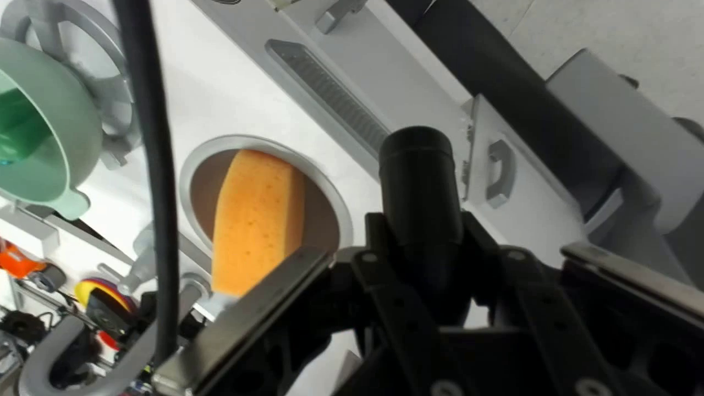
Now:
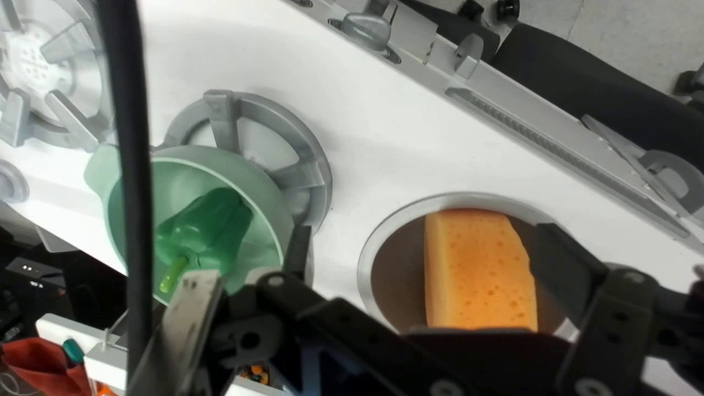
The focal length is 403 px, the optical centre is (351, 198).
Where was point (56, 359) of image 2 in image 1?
out of view
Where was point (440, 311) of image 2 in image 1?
[214, 230]
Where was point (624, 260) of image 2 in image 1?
hidden
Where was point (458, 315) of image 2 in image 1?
[223, 237]
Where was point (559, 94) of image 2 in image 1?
[463, 69]
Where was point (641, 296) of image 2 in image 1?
on the gripper
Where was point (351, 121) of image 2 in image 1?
[167, 50]
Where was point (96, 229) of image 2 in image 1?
out of view
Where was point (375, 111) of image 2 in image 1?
[185, 46]
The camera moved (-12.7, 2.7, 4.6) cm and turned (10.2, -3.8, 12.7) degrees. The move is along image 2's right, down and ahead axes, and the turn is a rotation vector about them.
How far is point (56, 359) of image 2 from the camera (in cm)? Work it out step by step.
In image 1: out of view, so can't triangulate
Depth by eye ~ 99.3 cm
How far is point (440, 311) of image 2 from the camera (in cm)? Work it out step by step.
In image 1: (214, 230)
Lens distortion: small
With the camera's turn undone = (214, 230) rotated by (-10.2, 3.8, -12.7) degrees = (257, 329)
Parallax in x = 257 - 440 = -183 px
Pixels from centre = 257 - 351 = -94 px
Depth = (focal length * move right - pixels from centre * move ahead) / parallax = (403 * (-12.7) - (-94) * 4.6) / (-183) = (-5118.1 - (-432.4)) / (-183) = -4685.7 / (-183) = 25.6 cm
